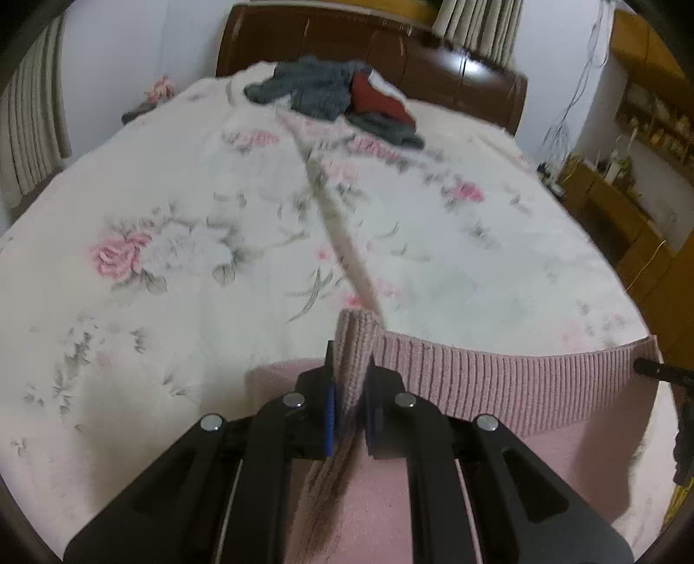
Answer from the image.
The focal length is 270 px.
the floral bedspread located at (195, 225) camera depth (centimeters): 32.3
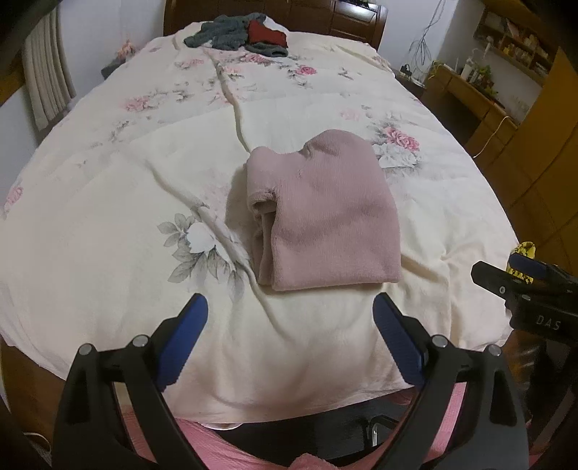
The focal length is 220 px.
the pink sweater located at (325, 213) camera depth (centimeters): 28.4
